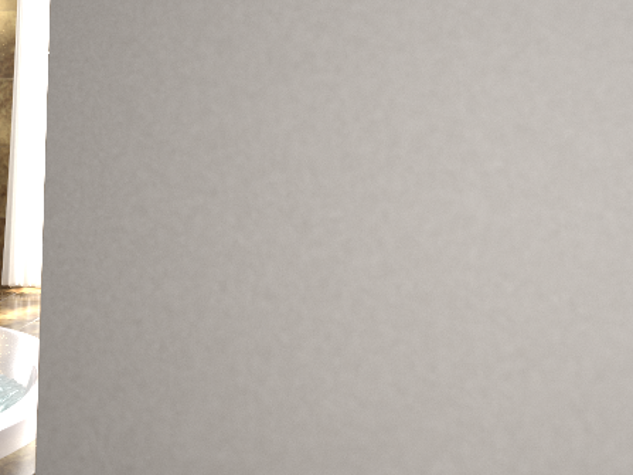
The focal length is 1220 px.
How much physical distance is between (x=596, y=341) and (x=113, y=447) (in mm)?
898

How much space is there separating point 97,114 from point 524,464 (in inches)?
38.0

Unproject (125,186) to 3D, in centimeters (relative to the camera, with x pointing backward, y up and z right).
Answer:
(-237, 9, -36)

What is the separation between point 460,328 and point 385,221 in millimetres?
215

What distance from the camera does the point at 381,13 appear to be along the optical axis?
86.4 inches

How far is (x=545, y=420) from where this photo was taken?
2.26 metres

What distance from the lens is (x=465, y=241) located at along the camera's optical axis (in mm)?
2233

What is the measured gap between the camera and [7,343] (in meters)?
5.18

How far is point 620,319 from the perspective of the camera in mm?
2192

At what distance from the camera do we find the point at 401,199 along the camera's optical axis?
7.38 ft

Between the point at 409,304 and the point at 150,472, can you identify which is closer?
the point at 409,304

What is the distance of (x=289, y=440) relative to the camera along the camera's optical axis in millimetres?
2378

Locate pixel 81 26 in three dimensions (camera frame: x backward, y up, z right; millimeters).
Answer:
(-2342, 386, -450)

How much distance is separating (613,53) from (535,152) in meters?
0.22

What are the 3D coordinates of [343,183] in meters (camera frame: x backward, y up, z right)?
(-2.27, 0.09, 0.05)

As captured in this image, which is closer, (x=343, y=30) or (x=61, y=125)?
(x=343, y=30)

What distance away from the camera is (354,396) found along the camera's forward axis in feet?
7.66

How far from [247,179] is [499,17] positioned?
547mm

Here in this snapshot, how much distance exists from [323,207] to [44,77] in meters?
4.54

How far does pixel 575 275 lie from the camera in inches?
86.5
